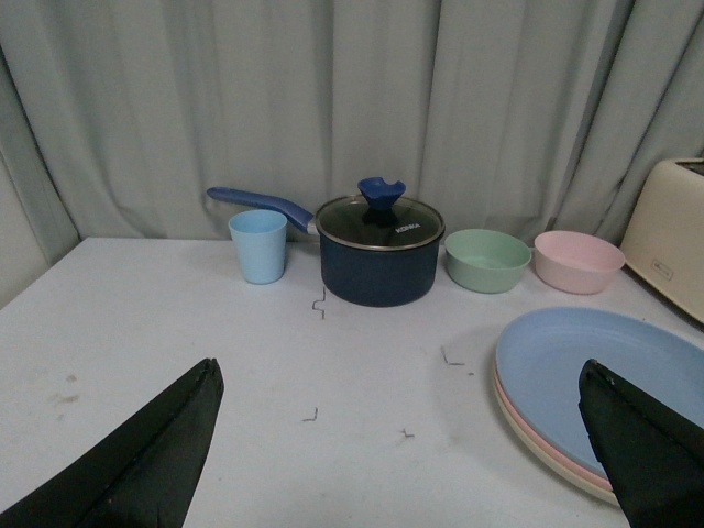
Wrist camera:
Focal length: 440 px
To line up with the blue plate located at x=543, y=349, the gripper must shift right.
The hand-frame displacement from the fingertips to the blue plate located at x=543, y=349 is 0.199 m right, 0.239 m down and 0.287 m forward.
